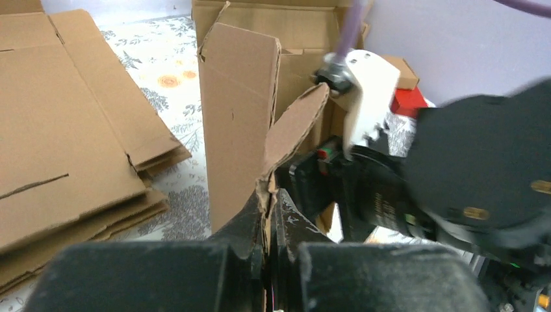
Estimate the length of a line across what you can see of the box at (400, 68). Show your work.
Physical size ≈ 8.7 cm
Edges: (394, 56), (411, 89)
Size in the image = sqrt((411 - 394)^2 + (89 - 56)^2) = 37 px
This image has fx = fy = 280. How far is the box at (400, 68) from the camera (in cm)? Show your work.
Depth = focal length * physical size / size in the image = 280 * 8.7 / 37 = 65.8 cm
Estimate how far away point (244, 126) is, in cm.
14.5
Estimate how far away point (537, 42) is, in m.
0.516
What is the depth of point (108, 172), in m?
0.311
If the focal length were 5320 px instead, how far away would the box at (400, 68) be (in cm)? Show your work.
Depth = focal length * physical size / size in the image = 5320 * 8.7 / 37 = 1250.9 cm
